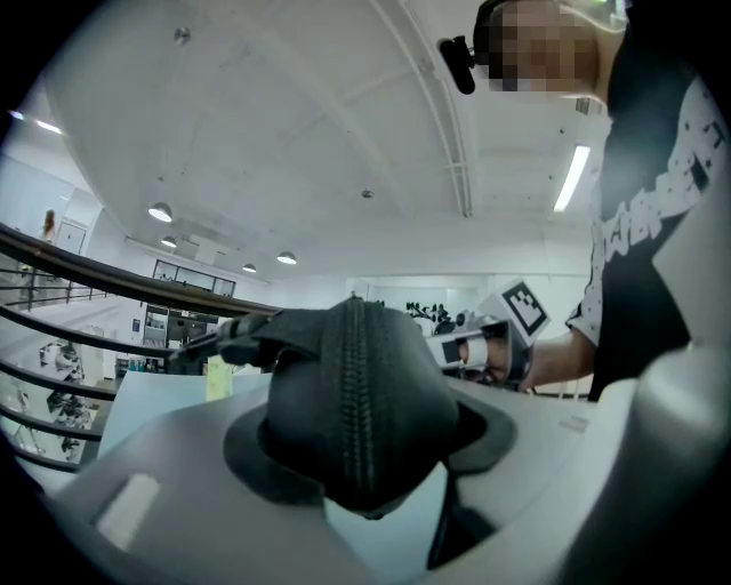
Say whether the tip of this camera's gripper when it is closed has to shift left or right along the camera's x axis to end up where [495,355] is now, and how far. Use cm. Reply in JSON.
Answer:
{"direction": "right", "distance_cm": 11.1}

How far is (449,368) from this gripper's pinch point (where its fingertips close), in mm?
80

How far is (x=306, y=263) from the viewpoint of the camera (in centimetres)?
533.2

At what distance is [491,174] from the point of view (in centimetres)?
212.0

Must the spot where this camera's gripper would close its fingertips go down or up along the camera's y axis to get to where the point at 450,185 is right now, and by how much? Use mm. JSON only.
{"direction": "up", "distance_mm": 2021}

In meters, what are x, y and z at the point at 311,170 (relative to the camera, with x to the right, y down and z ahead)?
(-1.134, -2.293, 2.771)

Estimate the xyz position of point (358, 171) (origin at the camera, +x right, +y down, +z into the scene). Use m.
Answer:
(-0.242, -2.193, 2.772)

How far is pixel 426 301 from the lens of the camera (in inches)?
201.50

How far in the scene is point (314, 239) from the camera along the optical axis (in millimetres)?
5082

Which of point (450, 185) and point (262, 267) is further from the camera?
point (262, 267)

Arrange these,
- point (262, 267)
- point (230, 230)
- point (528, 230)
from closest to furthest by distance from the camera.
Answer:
1. point (528, 230)
2. point (230, 230)
3. point (262, 267)

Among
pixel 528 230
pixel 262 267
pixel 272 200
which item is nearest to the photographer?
pixel 528 230

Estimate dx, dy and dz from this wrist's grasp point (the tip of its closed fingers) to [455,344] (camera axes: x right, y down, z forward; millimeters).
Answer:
(73, -2, 45)

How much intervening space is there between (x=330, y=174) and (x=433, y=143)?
1.89m

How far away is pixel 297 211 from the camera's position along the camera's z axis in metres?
3.96

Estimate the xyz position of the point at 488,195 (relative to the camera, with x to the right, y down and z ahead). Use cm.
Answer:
(214.7, -177.1, 257.7)

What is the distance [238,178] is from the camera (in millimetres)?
2779

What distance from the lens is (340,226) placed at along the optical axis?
4.54 metres

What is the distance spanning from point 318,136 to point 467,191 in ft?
8.60

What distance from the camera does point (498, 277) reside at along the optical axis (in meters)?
2.98

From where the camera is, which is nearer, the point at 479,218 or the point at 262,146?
the point at 262,146

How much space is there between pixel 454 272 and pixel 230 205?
5763mm

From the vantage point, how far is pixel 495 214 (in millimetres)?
2929

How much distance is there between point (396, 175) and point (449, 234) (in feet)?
5.29

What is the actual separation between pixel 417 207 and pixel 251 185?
3.75m

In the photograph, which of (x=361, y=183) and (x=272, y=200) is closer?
(x=361, y=183)

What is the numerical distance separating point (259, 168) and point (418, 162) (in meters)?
3.00
